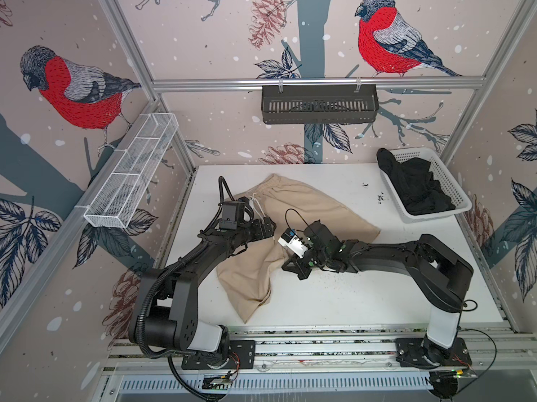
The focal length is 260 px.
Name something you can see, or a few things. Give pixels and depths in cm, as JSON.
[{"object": "black shorts in basket", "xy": [413, 179], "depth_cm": 110.0}, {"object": "white wire mesh shelf", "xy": [136, 156], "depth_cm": 82.7}]
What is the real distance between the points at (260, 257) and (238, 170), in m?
0.472
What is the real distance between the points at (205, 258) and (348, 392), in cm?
53.6
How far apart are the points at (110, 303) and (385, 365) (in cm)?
80.7
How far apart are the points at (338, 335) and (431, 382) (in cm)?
26.5
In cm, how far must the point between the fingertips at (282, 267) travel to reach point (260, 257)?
11.1
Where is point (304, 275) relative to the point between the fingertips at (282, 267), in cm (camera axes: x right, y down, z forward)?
7.0, -0.5, -8.6
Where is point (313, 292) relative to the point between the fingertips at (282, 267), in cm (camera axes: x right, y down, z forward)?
10.1, 8.4, 1.2
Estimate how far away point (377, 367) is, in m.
0.732
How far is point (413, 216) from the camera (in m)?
0.936
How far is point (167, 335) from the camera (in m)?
0.428
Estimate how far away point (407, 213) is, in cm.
93.8
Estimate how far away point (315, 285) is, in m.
0.879
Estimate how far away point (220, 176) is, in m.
0.766
